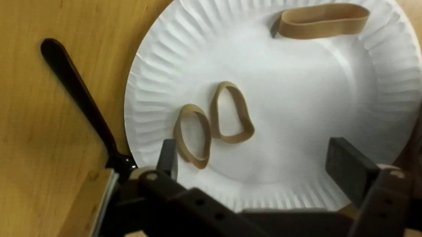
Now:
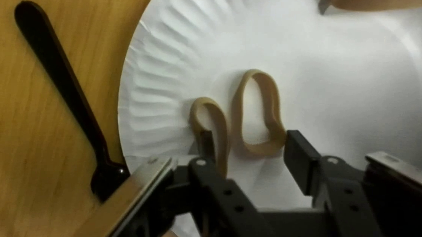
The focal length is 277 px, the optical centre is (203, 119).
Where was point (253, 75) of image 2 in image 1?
[226, 87]
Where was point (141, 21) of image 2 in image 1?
[137, 53]
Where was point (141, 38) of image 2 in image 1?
[138, 66]
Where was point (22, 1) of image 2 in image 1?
[45, 38]
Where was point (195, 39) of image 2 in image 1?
[178, 62]
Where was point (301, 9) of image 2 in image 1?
[257, 37]
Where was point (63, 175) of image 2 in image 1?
[83, 165]
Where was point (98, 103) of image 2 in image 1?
[108, 111]
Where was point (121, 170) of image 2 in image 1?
[127, 160]
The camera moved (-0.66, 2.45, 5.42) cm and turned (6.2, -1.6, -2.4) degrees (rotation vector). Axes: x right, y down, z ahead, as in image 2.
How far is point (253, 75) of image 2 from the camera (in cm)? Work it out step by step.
Same point in image 1: (226, 87)
Lens distortion: small
With the camera's turn undone = (226, 87) rotated by (-6.2, 1.6, 2.4) degrees = (234, 118)
Disparity in y = 118 − 75 = 43 px
Pixels from centre = 118 − 119 = -1 px
Depth = (focal length × move down − pixels from centre × move ahead) / disparity = (277 × 2.45 − (-1) × 5.42) / 43 = (678.65 − (-5.42)) / 43 = 684.07 / 43 = 15.9 cm
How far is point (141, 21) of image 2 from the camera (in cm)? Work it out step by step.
Same point in image 1: (137, 53)
Lens distortion: small
With the camera's turn undone = (137, 53) rotated by (-6.2, 1.6, 2.4) degrees = (148, 82)
Disparity in y = 82 − 21 = 61 px
Pixels from centre = 82 − 119 = -37 px
Depth = (focal length × move down − pixels from centre × move ahead) / disparity = (277 × 2.45 − (-37) × 5.42) / 61 = (678.65 − (-200.54)) / 61 = 879.19 / 61 = 14.4 cm
